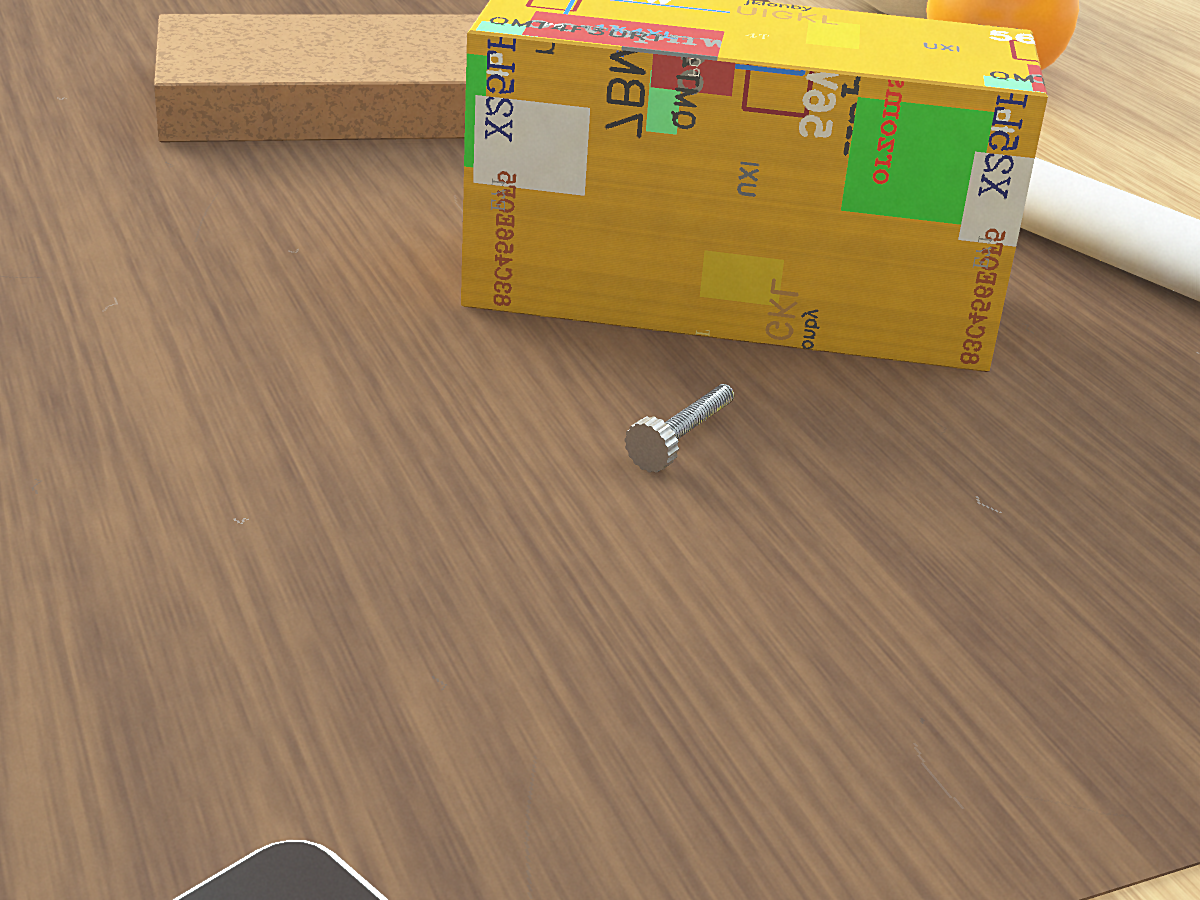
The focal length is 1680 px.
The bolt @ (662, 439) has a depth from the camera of 442 mm.
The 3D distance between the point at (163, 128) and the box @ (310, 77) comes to 57 mm.
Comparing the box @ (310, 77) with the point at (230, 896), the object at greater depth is the box @ (310, 77).
